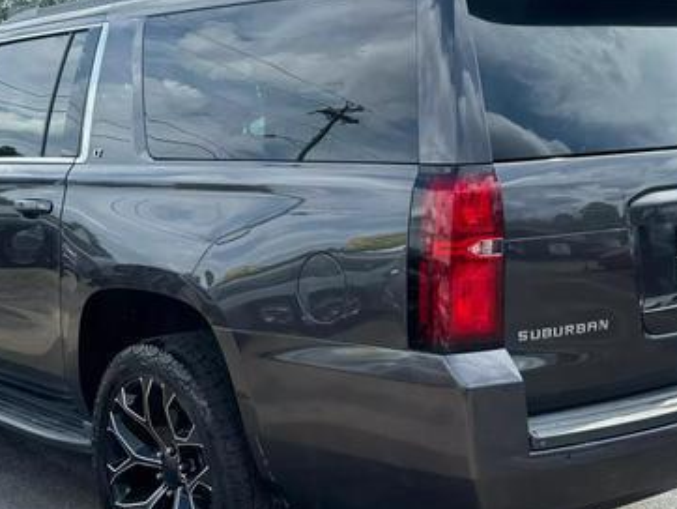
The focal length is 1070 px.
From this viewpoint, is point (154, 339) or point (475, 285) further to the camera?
point (154, 339)

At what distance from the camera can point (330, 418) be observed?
9.25 ft

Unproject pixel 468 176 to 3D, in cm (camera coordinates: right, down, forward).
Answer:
(32, -19, 263)

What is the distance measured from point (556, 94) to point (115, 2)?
183 cm

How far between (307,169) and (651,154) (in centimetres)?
94

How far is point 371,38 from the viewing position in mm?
2895

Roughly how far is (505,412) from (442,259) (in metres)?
0.40

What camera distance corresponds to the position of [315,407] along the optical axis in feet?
9.33

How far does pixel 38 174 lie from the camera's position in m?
3.89

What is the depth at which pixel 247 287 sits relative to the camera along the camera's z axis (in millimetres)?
2983

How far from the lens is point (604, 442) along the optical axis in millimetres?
2721

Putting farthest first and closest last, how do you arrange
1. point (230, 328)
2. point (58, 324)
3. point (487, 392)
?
point (58, 324)
point (230, 328)
point (487, 392)

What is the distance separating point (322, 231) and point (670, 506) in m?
2.16

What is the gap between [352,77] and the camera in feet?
9.56

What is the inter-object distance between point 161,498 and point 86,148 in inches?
49.1

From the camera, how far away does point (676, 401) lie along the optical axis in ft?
9.56

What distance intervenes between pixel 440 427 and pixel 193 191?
113cm

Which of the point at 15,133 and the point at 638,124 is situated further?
the point at 15,133

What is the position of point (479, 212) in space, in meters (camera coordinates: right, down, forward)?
(0.34, -0.10, 2.61)

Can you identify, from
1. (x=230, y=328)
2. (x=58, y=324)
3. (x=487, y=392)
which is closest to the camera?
(x=487, y=392)

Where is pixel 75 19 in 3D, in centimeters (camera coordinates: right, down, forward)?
(-100, -90, 404)

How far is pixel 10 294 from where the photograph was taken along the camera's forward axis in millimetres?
3997
